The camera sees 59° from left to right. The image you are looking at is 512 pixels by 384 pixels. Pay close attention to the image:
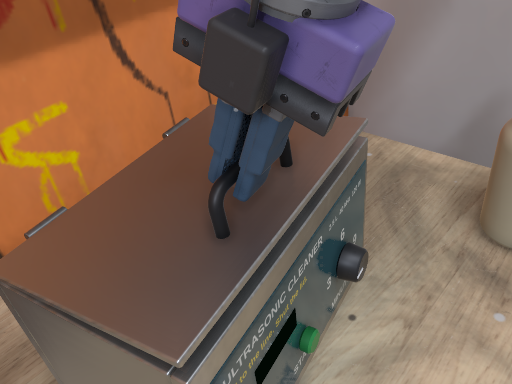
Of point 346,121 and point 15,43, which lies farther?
point 15,43

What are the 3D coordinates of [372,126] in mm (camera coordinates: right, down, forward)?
(279, -157, 1076)

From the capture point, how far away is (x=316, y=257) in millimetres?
354

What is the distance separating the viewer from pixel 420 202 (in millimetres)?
590

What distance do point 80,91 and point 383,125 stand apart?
2.326 ft

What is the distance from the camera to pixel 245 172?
10.93 inches

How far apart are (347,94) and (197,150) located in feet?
0.70

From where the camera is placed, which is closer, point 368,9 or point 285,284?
point 368,9

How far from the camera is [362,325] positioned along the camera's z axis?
1.468 ft

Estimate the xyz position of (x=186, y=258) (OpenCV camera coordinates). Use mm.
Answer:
(-44, 42, 282)

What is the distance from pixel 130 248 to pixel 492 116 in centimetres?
80.8

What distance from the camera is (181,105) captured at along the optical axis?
0.71 metres

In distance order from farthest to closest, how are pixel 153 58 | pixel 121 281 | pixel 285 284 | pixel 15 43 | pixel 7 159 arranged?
pixel 153 58
pixel 7 159
pixel 15 43
pixel 285 284
pixel 121 281

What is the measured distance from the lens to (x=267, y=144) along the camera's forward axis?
0.837 ft

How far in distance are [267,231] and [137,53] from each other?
0.43 m

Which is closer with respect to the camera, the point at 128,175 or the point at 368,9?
the point at 368,9

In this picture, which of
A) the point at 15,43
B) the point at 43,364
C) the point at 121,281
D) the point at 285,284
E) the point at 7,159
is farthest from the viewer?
the point at 7,159

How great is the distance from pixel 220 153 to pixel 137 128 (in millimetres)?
416

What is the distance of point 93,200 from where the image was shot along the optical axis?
1.180ft

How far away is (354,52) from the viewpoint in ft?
0.62

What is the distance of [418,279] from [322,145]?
21.4 cm

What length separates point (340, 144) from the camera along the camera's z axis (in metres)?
0.37

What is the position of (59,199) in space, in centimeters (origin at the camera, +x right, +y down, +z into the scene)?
(-26.4, 1.0, 60.5)
